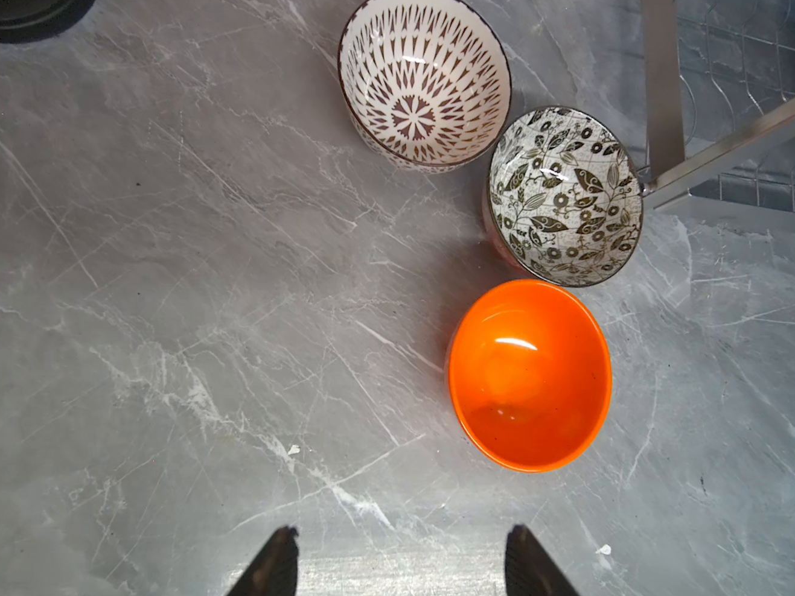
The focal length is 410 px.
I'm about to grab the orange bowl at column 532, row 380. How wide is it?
105 mm.
